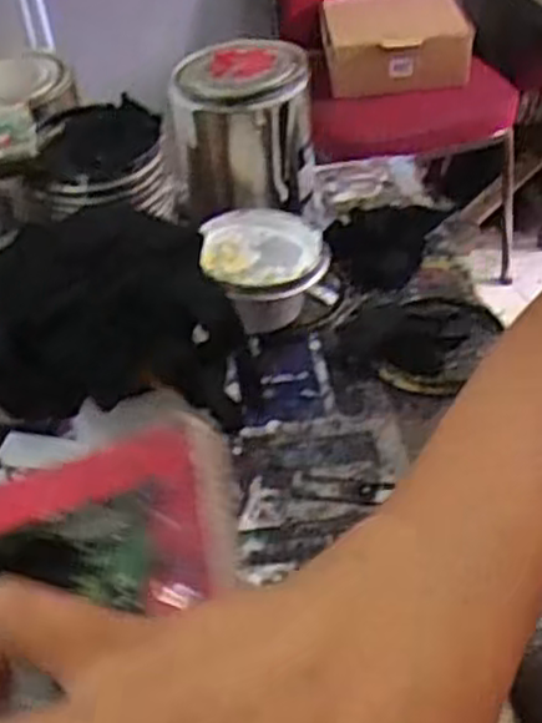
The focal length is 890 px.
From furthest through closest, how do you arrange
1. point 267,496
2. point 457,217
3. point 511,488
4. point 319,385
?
point 457,217, point 319,385, point 267,496, point 511,488

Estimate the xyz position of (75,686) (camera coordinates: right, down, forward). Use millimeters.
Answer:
(-47, 78, 209)

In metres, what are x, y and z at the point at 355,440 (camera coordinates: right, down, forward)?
(0.057, 0.054, 0.603)

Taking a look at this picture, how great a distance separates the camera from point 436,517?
24.6 centimetres

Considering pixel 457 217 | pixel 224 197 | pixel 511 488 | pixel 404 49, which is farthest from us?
pixel 457 217

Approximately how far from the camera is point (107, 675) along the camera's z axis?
0.689 ft

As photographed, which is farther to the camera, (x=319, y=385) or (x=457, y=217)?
(x=457, y=217)

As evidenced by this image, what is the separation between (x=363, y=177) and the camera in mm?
864

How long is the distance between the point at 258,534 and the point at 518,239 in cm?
176.8

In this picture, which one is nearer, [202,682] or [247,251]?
[202,682]

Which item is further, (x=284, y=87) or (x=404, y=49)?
(x=404, y=49)

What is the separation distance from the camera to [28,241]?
501 millimetres

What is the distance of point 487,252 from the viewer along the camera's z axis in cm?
211.6

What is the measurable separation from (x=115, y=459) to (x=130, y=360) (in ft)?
0.55

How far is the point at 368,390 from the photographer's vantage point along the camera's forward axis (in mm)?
639

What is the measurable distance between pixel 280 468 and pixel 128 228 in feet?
0.59

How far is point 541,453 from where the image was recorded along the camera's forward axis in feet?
0.91

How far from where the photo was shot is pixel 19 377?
20.75 inches

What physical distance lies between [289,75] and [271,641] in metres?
0.56

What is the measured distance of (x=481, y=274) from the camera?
6.867ft

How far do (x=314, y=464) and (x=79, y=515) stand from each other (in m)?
0.25

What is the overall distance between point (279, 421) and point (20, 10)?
1536 millimetres

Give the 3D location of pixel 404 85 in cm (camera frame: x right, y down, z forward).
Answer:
(26.1, -54.1, 178.9)
